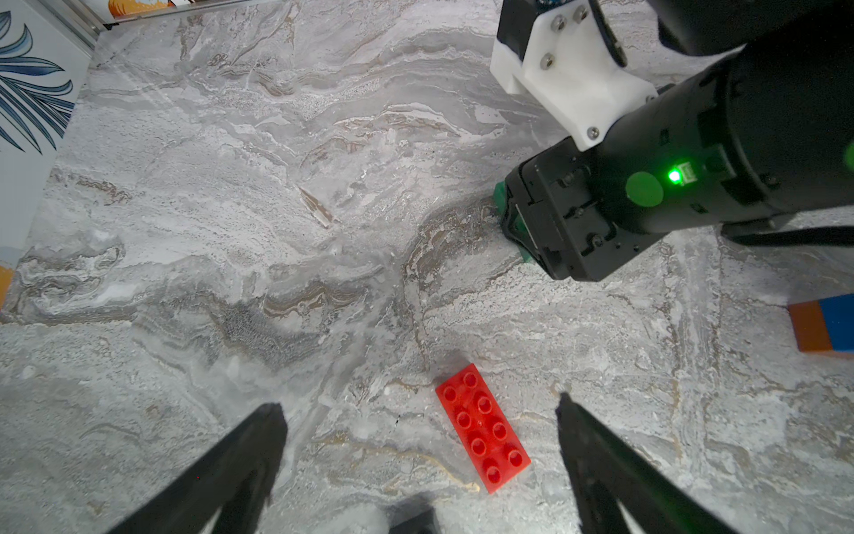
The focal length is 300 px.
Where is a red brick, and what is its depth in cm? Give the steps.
Location: (483, 428)
Edges: (461, 440), (504, 415)
Apparent span = sqrt((504 - 461)**2 + (440 - 415)**2) = 50 px
True span ~ 3.2 cm
Depth = focal length * true span / apparent span = 300 * 3.2 / 50 = 19.2 cm
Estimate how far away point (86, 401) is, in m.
0.23
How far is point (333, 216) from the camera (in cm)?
27.2
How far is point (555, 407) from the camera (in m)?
0.21
